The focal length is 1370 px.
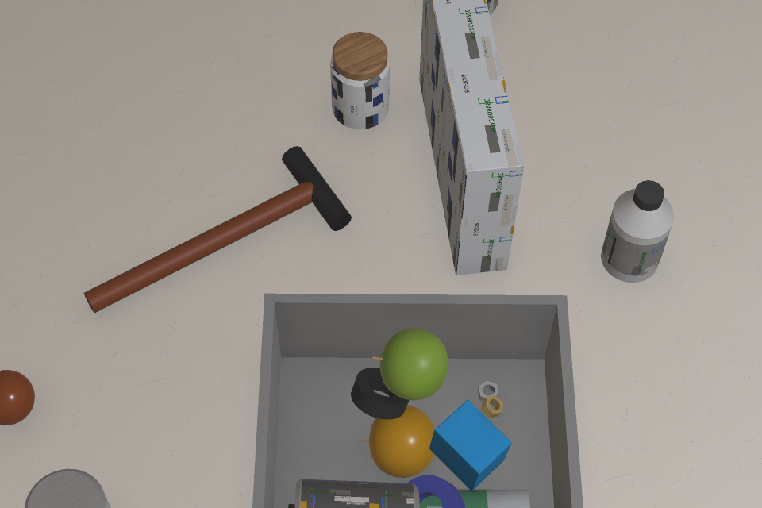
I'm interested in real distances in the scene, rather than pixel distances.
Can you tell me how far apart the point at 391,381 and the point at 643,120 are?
0.52 metres

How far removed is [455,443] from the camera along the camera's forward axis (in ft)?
4.21

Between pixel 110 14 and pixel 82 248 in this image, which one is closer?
pixel 82 248

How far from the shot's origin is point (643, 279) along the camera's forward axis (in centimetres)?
150.8

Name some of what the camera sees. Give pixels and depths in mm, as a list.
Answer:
- nut (487, 386): 1433 mm

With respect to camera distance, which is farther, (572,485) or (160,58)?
(160,58)

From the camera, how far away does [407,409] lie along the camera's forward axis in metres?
1.35

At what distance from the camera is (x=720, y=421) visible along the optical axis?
1.42 m

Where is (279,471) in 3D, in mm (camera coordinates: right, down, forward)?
(-102, 220, 1388)

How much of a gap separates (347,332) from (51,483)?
332mm

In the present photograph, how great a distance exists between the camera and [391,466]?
4.399 feet

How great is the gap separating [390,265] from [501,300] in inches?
7.74

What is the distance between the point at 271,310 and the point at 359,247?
0.21 metres

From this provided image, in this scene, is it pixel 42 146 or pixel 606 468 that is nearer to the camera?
pixel 606 468

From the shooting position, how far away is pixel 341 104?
1584 mm

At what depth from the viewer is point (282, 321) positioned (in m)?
1.39

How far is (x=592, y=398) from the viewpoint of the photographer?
1.44 metres

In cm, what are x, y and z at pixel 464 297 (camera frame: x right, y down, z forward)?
(8.3, 4.3, 136.2)
